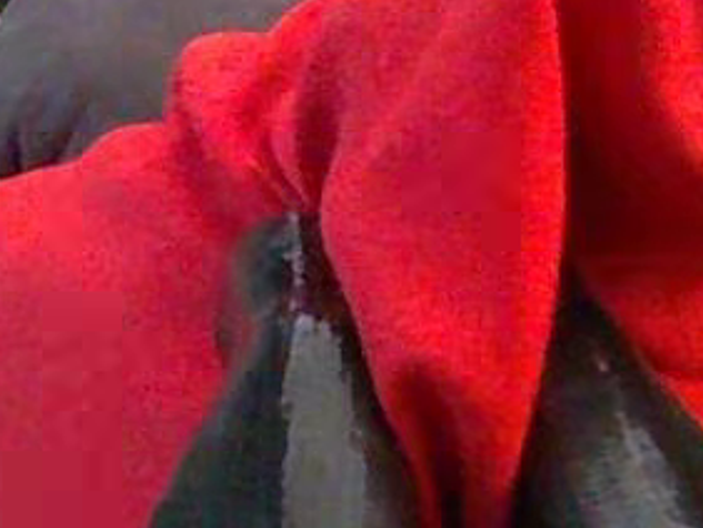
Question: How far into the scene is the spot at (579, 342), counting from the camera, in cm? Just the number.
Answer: 6.7

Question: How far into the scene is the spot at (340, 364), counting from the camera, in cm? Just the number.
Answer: 6.4

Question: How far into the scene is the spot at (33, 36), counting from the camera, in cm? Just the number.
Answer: 34.5

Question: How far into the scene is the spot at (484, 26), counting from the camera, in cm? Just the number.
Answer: 6.6

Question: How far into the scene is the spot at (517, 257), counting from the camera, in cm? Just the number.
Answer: 6.4

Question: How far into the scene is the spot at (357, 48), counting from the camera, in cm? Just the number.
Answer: 7.9

